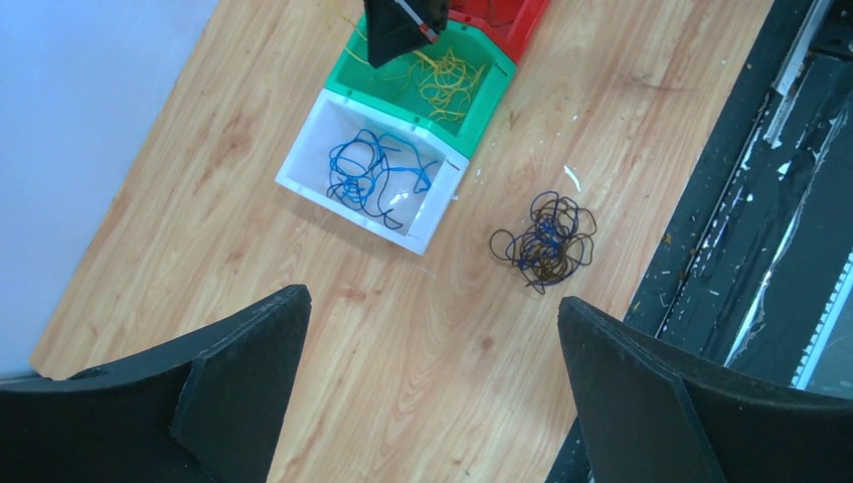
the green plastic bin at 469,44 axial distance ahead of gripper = 39.7 cm
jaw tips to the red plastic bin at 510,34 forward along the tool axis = 41.0 cm
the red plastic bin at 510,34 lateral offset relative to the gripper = 7.8 cm right
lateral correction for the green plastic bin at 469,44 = right
